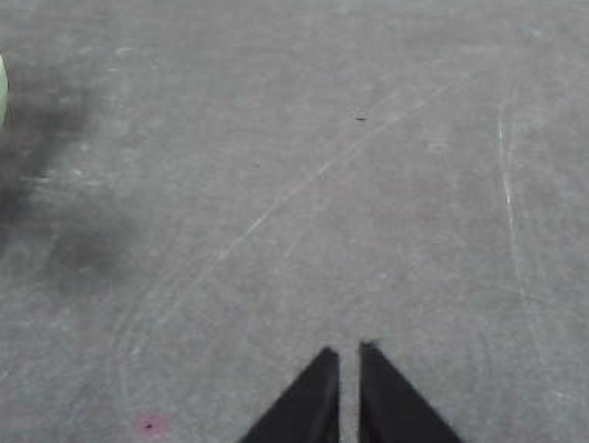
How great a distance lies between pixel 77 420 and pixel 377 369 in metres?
0.17

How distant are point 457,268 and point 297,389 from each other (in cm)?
23.9

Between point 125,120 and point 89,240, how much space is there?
12.1cm

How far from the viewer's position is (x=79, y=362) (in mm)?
274

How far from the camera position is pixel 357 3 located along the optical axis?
643mm

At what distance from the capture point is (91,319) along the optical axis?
0.29m

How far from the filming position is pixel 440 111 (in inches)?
18.36

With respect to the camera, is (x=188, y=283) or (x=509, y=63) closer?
(x=188, y=283)

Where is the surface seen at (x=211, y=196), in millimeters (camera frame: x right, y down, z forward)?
(-44, -14, 371)

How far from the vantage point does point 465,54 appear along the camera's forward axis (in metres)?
0.56

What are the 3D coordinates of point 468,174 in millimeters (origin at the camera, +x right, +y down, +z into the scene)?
(102, -28, 401)

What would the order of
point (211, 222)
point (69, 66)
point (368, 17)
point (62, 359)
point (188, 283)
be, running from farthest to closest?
point (368, 17), point (69, 66), point (211, 222), point (188, 283), point (62, 359)

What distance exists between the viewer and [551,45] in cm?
58.5

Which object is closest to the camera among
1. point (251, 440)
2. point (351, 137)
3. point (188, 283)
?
point (251, 440)

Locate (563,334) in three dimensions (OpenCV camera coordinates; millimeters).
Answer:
(117, 49, 297)

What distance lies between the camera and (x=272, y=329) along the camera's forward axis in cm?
29.2

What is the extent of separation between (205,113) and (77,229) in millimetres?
136

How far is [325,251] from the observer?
33.7cm

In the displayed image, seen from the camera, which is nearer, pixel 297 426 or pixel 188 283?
pixel 297 426

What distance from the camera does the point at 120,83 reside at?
473mm

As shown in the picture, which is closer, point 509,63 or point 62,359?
point 62,359

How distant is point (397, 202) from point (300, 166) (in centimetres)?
6.2

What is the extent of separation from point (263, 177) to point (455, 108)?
0.537 feet
